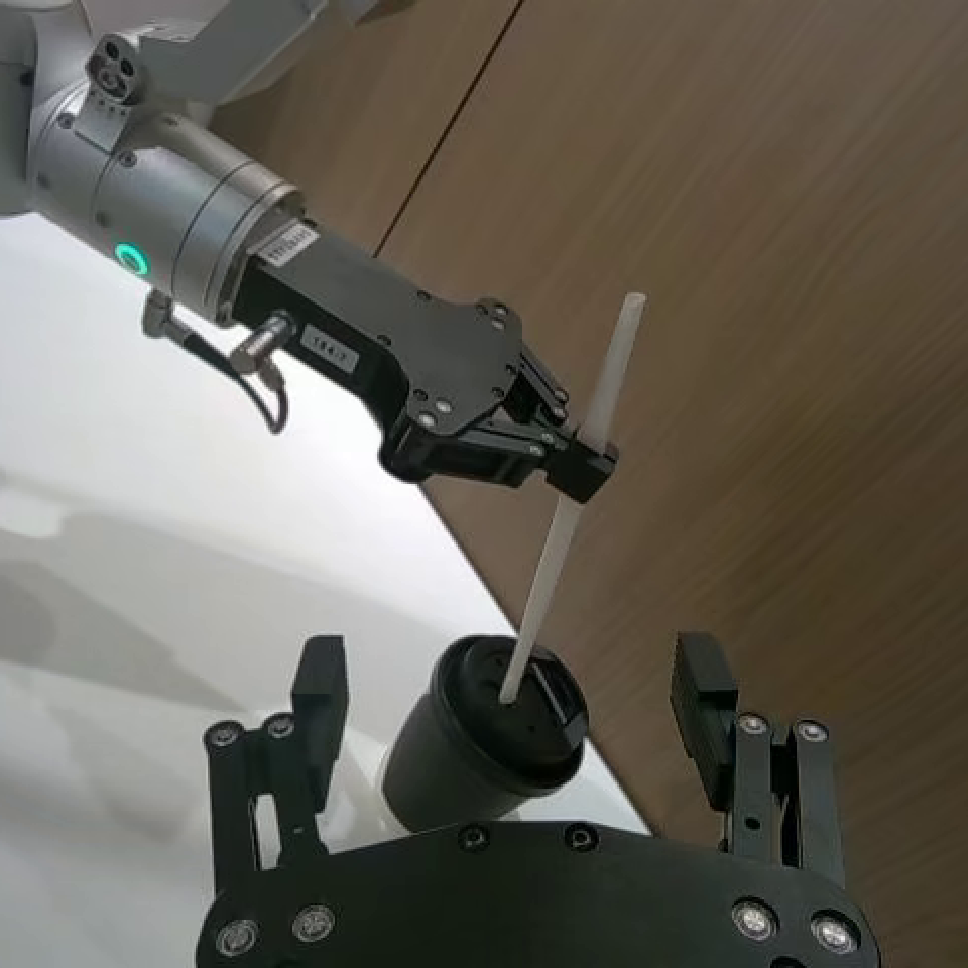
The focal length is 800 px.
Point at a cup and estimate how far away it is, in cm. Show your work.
Pixel: (478, 745)
Opposite edges: (409, 715), (574, 775)
Apparent size = √((574 - 409)² + (775 - 715)²) = 176 px
Real size ≈ 8.7 cm
Depth = focal length · real size / apparent size = 800 · 8.7 / 176 = 39.5 cm
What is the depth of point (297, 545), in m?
0.547
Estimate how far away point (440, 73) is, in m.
0.670
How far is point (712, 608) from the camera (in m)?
0.508
